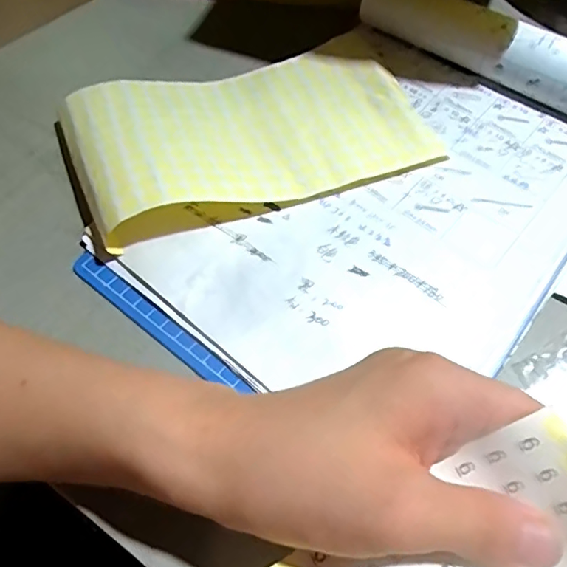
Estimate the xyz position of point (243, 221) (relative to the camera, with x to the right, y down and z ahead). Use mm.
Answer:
(-23, -35, 291)

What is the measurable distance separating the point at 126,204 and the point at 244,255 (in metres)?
0.066

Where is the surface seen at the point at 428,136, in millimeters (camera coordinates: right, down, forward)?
(91, -92, 321)

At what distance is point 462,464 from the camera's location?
18.7 cm

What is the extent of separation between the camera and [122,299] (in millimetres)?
270

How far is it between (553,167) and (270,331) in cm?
20.4

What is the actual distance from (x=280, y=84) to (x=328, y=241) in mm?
123

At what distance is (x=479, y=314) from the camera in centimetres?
26.3

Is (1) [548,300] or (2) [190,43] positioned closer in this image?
(1) [548,300]

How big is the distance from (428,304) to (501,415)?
3.78 inches

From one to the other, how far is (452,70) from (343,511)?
0.316 meters

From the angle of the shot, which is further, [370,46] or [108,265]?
[370,46]

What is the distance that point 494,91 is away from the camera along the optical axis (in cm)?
34.5

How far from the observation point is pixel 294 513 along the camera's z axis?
0.508 feet

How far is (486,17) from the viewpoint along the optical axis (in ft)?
1.098

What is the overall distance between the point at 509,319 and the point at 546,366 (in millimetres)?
29

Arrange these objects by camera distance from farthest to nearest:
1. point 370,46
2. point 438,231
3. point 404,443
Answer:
1. point 370,46
2. point 438,231
3. point 404,443

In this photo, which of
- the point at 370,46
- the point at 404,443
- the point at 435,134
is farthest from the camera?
the point at 370,46

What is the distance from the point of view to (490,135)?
32.7cm

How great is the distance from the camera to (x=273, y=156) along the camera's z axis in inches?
11.88

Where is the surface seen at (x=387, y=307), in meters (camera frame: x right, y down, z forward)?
(0.054, 0.012, 0.266)

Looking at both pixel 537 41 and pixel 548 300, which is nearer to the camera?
pixel 548 300

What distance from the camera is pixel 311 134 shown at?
0.313 m
